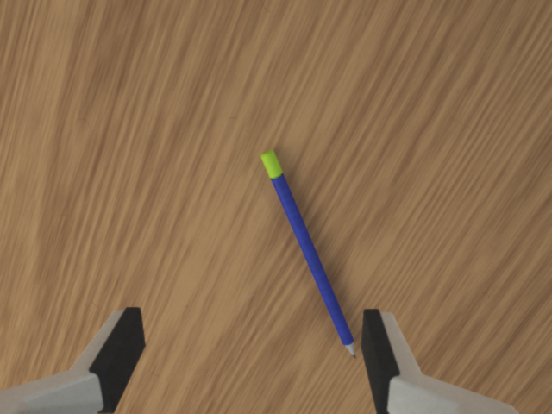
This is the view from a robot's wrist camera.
Q1. how far away is the spot at (x=242, y=349) from the pen @ (x=308, y=248)
A. 2.3 centimetres
B. 4.3 centimetres
C. 1.2 centimetres
D. 8.0 centimetres
A1. D. 8.0 centimetres

Q2. how far away is the spot at (x=379, y=131) from the spot at (x=322, y=222)
A. 3.2 centimetres
B. 9.7 centimetres
C. 17.0 centimetres
D. 5.6 centimetres
A2. D. 5.6 centimetres

Q3. how far away is the spot at (x=226, y=273) from the spot at (x=16, y=129)
A. 24.3 centimetres
B. 3.8 centimetres
C. 7.1 centimetres
D. 13.1 centimetres
A3. D. 13.1 centimetres

Q4. how far away is the spot at (x=265, y=161) from the spot at (x=368, y=74)
A. 4.0 centimetres
B. 10.6 centimetres
C. 6.5 centimetres
D. 17.3 centimetres
A4. C. 6.5 centimetres

Q5. Could you estimate how far the pen @ (x=308, y=248) is from the camera?
A. 46.4 centimetres
B. 6.5 centimetres
C. 12.5 centimetres
D. 24.1 centimetres
A5. D. 24.1 centimetres

Q6. Estimate the camera's range to the spot at (x=322, y=222).
A. 51.7 centimetres
B. 11.5 centimetres
C. 24.3 centimetres
D. 5.4 centimetres
A6. C. 24.3 centimetres

Q7. Estimate how far from the lens the spot at (x=242, y=349) is.
A. 15.9 centimetres
B. 27.2 centimetres
A7. B. 27.2 centimetres

Q8. What depth does the camera see the spot at (x=368, y=74) at?
A. 11.8 centimetres
B. 6.4 centimetres
C. 21.7 centimetres
A8. C. 21.7 centimetres

